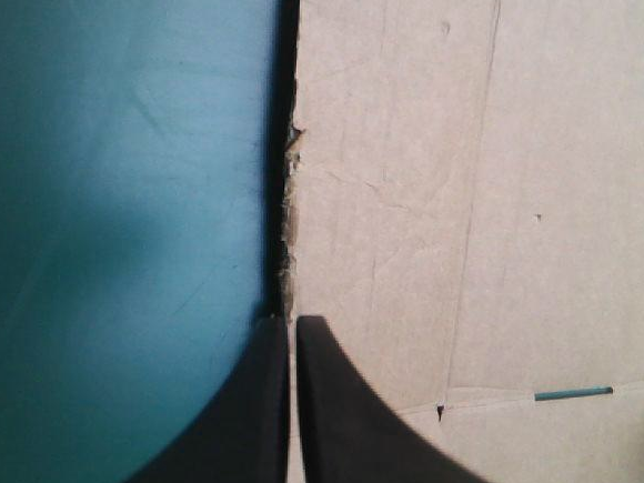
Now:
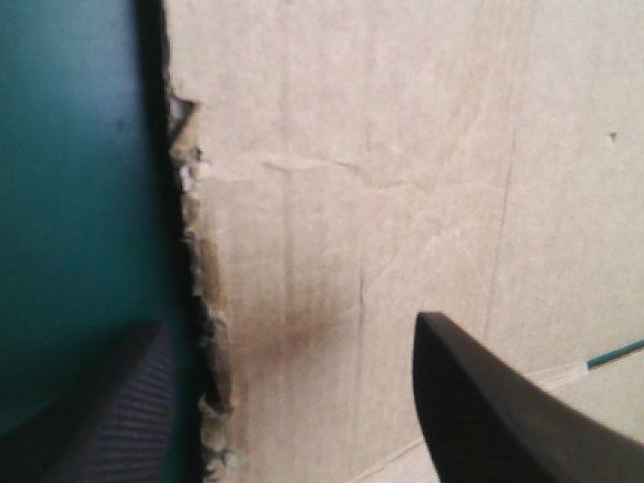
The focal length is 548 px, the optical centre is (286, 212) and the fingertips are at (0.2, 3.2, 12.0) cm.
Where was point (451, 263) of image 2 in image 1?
[430, 272]
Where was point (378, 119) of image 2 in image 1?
[390, 165]
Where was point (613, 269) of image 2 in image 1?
[548, 317]
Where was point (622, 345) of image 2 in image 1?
[562, 389]
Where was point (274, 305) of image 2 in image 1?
[323, 259]
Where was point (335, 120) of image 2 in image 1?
[367, 159]
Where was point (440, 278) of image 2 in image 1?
[423, 280]
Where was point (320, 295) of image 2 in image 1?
[349, 263]
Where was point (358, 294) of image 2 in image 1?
[371, 271]
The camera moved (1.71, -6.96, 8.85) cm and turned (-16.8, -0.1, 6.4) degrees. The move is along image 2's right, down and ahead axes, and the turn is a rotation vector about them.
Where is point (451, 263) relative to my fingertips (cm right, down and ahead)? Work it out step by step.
Same point in image 1: (430, 272)
Lens distortion: small
Corrected for the turn = (430, 272) rotated by (16.8, 0.1, -6.4) degrees = (430, 93)
Shift in y = 93 - 263 = -170 px
Pixels from centre = 93 - 212 = -119 px
Depth = (focal length × move down - pixels from centre × move ahead) / shift = (548 × (-6.96) - (-119) × 8.85) / (-170) = (-3814.08 - (-1053.15)) / (-170) = -2760.93 / (-170) = 16.2 cm
Right of the camera = (x - centre x) × depth / focal length = (451 - 286) × 16.2 / 548 = 4.9 cm
Down from the camera = (y - centre y) × depth / focal length = (263 - 212) × 16.2 / 548 = 1.5 cm
From the fingertips = (right, down, depth) - fingertips = (4.9, 1.5, 16.2) - (0.2, 3.2, 12.0) = (4.7, -1.7, 4.2) cm
Between the fingers? no
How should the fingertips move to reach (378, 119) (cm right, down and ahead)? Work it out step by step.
Same point in image 1: (390, 165)
Lens distortion: small
Corrected for the turn = (390, 165) rotated by (16.8, 0.1, -6.4) degrees = (383, -19)
Shift in y = -19 - 119 = -138 px
Pixels from centre = -19 - 212 = -231 px
Depth = (focal length × move down - pixels from centre × move ahead) / shift = (548 × (-6.96) - (-231) × 8.85) / (-138) = (-3814.08 - (-2044.35)) / (-138) = -1769.73 / (-138) = 12.8 cm
Right of the camera = (x - centre x) × depth / focal length = (378 - 286) × 12.8 / 548 = 2.1 cm
Down from the camera = (y - centre y) × depth / focal length = (119 - 212) × 12.8 / 548 = -2.2 cm
From the fingertips = (right, down, depth) - fingertips = (2.1, -2.2, 12.8) - (0.2, 3.2, 12.0) = (1.9, -5.4, 0.8) cm
Between the fingers? no
